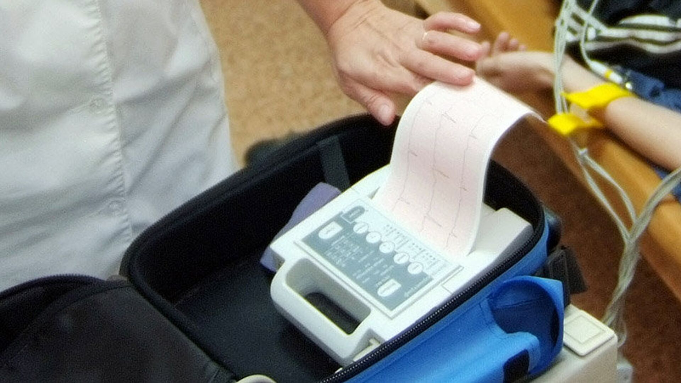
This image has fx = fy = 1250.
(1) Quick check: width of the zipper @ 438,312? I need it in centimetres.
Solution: 0.8 cm
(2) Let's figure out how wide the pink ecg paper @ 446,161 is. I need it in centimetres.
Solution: 8.3 cm
